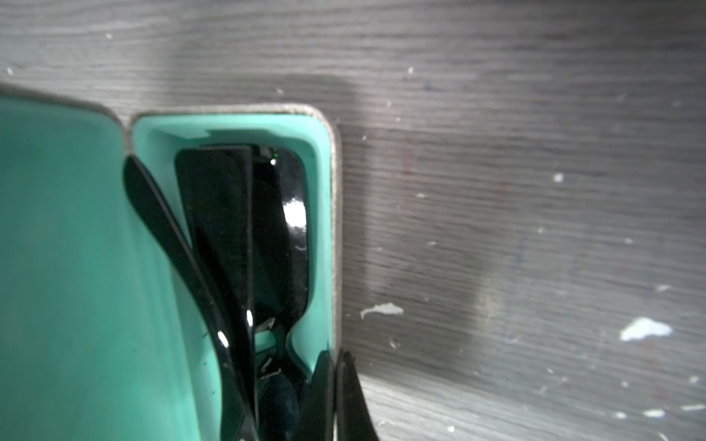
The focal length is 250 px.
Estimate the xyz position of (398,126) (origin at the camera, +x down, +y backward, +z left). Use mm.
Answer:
(-26, -73, -16)

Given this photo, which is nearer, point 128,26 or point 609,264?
point 609,264

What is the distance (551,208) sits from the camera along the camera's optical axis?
0.07m

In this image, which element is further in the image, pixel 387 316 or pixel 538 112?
pixel 387 316

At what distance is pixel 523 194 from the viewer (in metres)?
0.07

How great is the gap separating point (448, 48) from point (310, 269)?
0.07 meters

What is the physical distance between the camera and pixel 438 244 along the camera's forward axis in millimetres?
79

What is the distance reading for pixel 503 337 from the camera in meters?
0.08

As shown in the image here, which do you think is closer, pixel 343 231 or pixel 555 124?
pixel 555 124

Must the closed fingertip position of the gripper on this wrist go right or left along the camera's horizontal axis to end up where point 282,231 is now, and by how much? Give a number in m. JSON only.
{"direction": "left", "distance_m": 0.021}

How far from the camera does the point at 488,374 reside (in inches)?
3.38

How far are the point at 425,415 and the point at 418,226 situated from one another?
0.07 m

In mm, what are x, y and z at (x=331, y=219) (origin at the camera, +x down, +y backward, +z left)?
(0, -76, 4)

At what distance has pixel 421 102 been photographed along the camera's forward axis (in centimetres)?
7.0

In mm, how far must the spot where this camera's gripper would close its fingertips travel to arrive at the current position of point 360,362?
8

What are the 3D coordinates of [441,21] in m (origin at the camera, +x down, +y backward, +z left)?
(-0.048, -0.064, -0.025)

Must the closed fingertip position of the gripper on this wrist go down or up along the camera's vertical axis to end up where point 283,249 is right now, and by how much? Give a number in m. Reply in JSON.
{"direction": "up", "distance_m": 0.042}

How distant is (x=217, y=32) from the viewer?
8.0 centimetres

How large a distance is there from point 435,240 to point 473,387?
0.05 meters

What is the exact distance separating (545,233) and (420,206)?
3.5 cm

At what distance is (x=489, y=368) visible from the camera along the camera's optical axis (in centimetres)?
8.5

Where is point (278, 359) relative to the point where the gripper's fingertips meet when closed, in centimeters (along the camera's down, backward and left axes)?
(-0.2, 0.2, 2.5)

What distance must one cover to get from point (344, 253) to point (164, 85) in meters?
0.09

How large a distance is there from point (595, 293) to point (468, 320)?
3.5 centimetres

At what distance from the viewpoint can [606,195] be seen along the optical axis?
0.06 metres
